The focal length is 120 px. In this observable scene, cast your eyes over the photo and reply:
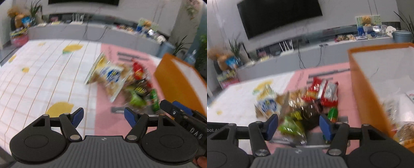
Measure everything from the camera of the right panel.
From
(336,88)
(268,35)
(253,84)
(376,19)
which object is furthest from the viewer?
(268,35)

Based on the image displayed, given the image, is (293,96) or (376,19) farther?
(376,19)

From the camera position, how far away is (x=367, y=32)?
4.484 ft

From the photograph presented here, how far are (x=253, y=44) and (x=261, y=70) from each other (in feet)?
1.695

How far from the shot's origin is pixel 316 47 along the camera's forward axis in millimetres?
1509

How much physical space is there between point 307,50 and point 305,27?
38.3 cm

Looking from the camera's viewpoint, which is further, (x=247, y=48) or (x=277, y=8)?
(x=247, y=48)

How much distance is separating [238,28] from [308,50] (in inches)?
51.06

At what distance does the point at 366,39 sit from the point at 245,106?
4.668ft

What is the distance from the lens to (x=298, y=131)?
21.6 centimetres

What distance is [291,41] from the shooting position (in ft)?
5.506

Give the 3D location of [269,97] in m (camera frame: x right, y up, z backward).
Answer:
(-0.100, -0.033, -0.289)

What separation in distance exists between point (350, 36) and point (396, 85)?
54.11 inches

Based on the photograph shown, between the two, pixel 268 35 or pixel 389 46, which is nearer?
pixel 389 46

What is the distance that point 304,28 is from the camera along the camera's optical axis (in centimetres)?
159.6

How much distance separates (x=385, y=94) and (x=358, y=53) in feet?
0.416

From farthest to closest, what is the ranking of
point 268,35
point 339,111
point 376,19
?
point 268,35 > point 376,19 > point 339,111

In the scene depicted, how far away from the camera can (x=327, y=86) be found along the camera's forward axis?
323 mm

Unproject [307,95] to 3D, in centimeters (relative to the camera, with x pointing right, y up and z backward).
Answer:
(-0.8, -2.8, -30.0)

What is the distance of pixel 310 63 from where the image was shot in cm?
156.5

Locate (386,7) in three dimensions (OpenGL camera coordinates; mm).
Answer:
(1083, 1061, -1241)

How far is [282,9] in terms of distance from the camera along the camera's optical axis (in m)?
1.414

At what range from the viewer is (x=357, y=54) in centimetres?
30.4
